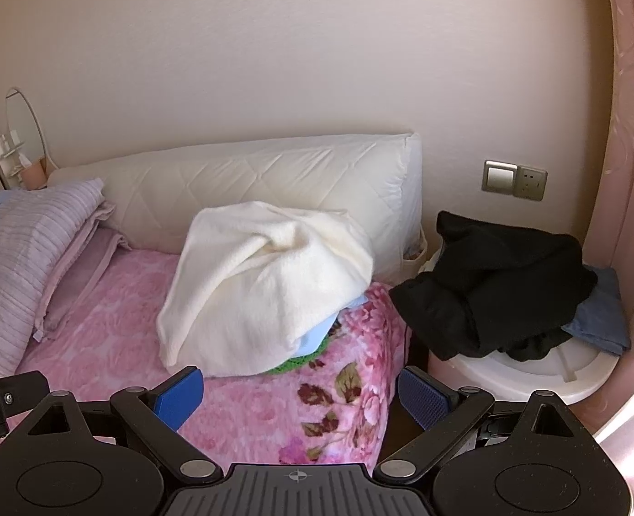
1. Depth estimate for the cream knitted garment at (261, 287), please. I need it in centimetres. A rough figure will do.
around 53 cm
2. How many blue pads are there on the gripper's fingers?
There are two blue pads.
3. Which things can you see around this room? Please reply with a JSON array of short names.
["bed with pink floral cover", "padded headboard", "white blanket", "lilac pillow", "black garment", "round white table", "wall switch", "wall socket", "pink curtain", "mirror"]
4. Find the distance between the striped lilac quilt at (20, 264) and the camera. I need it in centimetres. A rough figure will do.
around 64 cm
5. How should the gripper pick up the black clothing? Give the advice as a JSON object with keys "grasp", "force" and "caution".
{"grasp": "pinch a raised fold near the top of the pile", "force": "gentle but firm enough that the fabric doesn't slip", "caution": "lift slowly so the blue cloth beside it isn't dragged along"}
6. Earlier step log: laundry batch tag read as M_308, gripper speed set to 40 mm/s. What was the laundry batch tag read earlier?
It was M_308.
